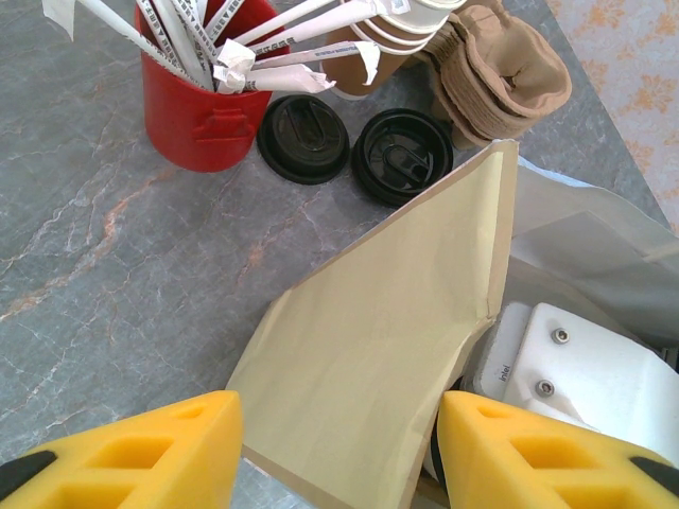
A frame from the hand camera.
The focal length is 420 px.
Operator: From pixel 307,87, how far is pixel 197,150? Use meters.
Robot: 0.148 m
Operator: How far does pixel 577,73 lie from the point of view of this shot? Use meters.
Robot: 0.592 m
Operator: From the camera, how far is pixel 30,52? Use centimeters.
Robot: 32.7 cm
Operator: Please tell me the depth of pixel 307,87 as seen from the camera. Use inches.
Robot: 7.7 in
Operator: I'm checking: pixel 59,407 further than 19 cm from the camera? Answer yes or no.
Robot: Yes
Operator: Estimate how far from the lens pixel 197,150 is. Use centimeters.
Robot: 31.4 cm
